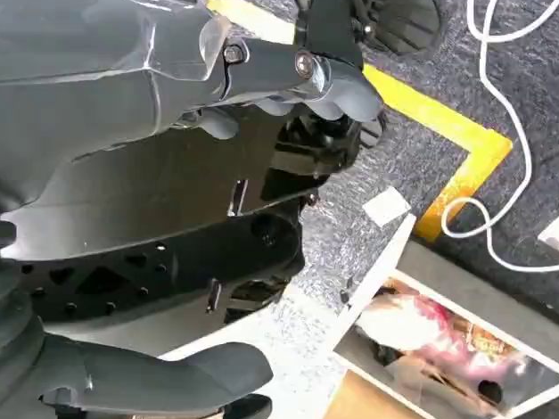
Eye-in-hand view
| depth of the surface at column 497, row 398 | 26.9 inches |
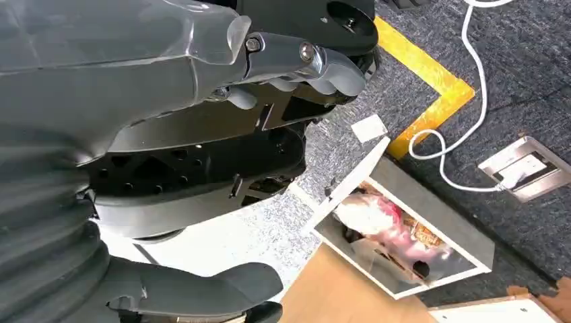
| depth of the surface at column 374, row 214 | 29.4 inches |
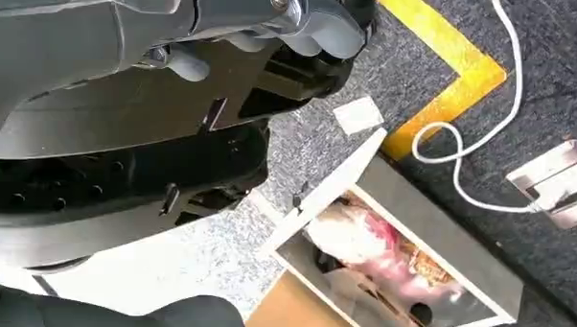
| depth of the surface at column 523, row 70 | 21.9 inches |
